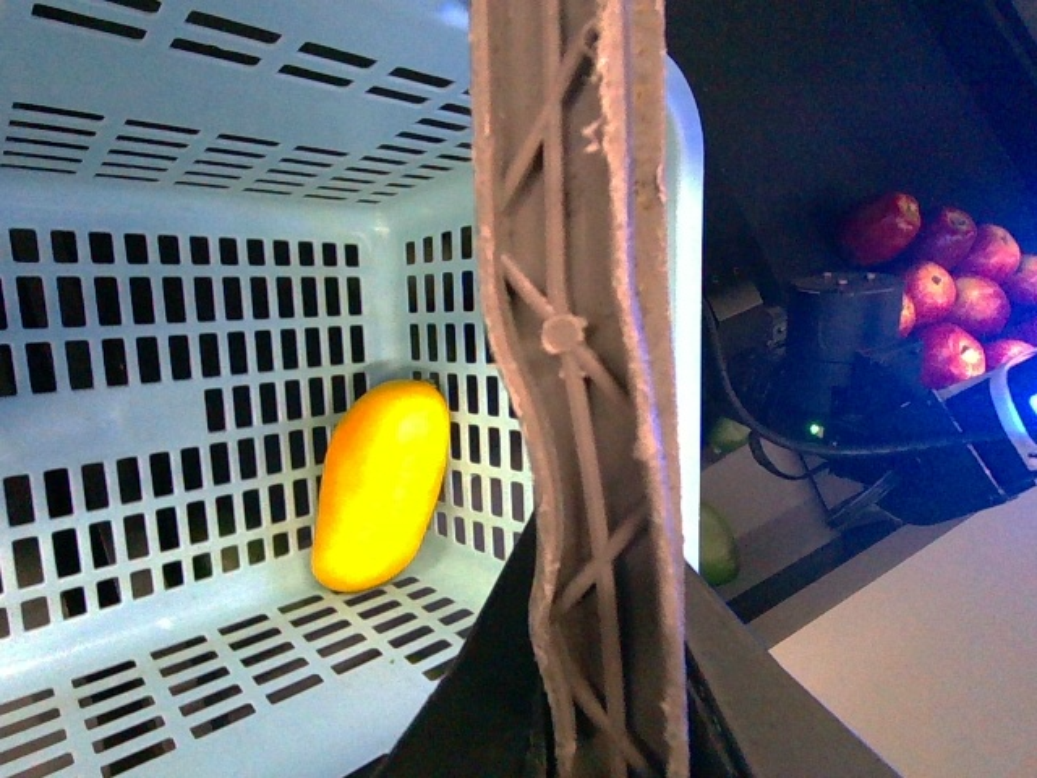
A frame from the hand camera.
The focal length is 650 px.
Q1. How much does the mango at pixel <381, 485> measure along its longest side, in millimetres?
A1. 109 millimetres

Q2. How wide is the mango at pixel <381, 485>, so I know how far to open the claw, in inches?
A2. 2.3 inches

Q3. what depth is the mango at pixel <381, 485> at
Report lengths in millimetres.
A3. 320 millimetres

